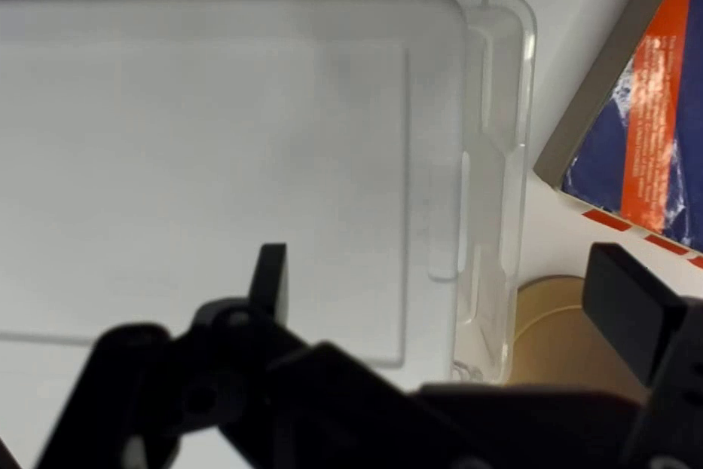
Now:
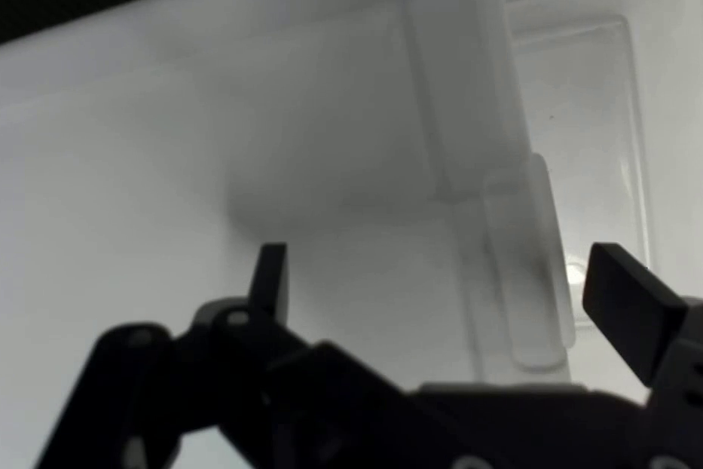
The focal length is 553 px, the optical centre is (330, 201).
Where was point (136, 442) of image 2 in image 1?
on the gripper
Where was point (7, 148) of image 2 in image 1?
out of view
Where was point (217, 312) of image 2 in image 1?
on the gripper
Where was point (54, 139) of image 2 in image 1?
out of view
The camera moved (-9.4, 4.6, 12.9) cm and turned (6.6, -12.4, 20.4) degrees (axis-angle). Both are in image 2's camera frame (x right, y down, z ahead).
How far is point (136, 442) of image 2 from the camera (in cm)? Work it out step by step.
In image 1: it moves with the camera, so can't triangulate
Depth: about 8.4 cm
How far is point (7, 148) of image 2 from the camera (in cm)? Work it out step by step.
In image 1: out of view, so can't triangulate
Depth: about 17.7 cm
